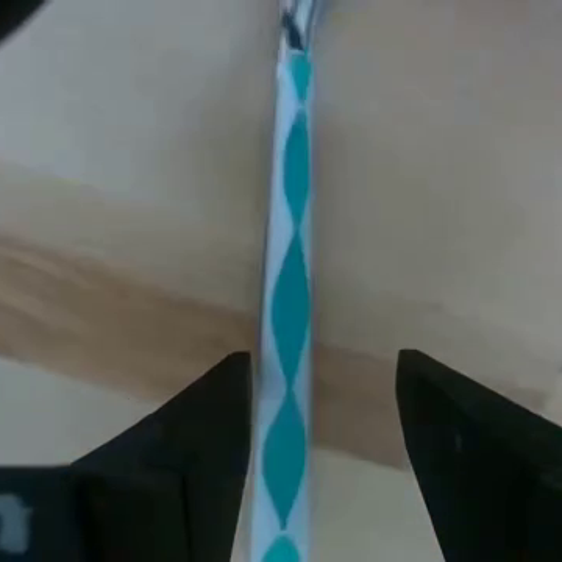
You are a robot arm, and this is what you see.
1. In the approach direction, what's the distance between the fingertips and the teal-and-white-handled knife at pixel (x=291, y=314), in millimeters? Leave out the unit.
23
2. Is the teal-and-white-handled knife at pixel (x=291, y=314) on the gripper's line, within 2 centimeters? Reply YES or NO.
YES
